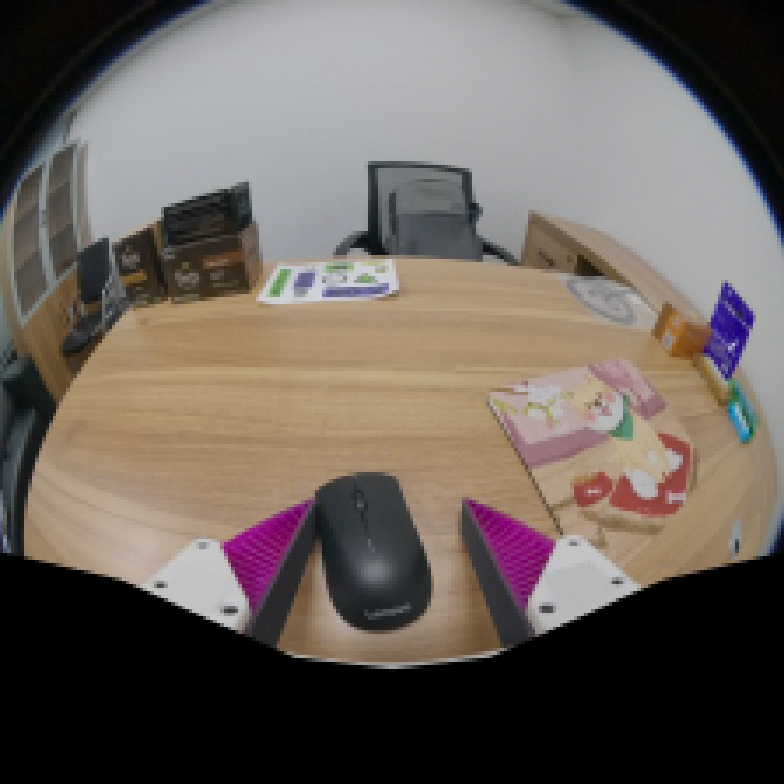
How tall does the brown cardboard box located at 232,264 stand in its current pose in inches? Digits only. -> 3.5
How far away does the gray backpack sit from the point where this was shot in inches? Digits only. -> 37.4
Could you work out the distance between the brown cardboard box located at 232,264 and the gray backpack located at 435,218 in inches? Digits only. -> 31.9
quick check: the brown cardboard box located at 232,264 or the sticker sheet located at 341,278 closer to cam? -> brown cardboard box
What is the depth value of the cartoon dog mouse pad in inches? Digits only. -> 8.8
